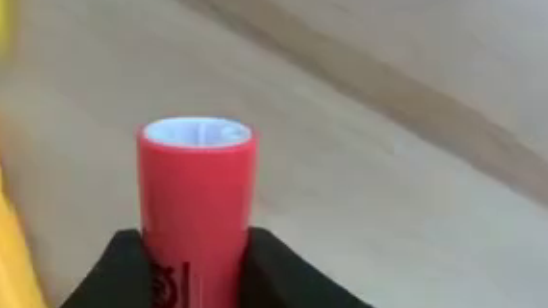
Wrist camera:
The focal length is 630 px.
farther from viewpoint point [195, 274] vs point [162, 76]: point [162, 76]
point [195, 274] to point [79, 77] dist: 8.3 centimetres
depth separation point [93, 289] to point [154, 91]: 7.8 centimetres
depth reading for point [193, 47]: 15.4 centimetres
